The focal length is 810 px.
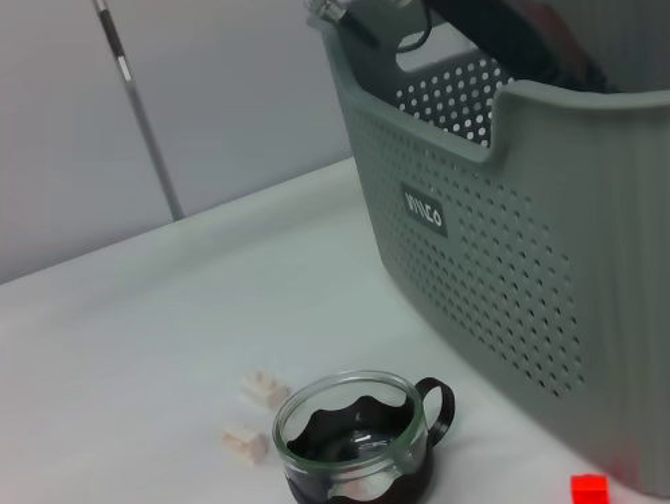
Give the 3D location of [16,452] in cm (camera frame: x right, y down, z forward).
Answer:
(-21.4, 13.5, 54.8)

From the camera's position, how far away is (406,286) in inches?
22.44

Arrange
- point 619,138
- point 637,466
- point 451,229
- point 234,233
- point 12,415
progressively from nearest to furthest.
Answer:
point 619,138, point 637,466, point 451,229, point 12,415, point 234,233

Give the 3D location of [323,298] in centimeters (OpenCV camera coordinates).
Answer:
(-0.9, 3.6, 63.1)

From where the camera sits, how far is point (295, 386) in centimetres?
53.7

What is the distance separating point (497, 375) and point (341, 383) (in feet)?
0.296

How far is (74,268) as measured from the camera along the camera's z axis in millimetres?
807

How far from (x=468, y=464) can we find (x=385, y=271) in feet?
0.774

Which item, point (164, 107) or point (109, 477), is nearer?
point (109, 477)

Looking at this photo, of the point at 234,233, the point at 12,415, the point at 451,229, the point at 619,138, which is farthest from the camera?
the point at 234,233

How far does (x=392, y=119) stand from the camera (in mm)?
451

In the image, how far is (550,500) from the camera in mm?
398

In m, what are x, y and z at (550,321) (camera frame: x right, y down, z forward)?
(0.099, 0.032, 0.376)

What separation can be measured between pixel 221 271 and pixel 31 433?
0.220 metres

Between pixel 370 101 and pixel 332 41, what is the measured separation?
0.072 meters

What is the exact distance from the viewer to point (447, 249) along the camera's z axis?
0.458m

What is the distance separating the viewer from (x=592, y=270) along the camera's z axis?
1.081 ft

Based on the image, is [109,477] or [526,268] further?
[109,477]

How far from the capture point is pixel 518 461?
1.398 ft

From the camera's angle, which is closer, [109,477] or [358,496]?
[358,496]

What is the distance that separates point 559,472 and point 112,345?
37.4 centimetres

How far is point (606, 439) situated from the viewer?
0.380 meters

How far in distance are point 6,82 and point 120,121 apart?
10.9 centimetres
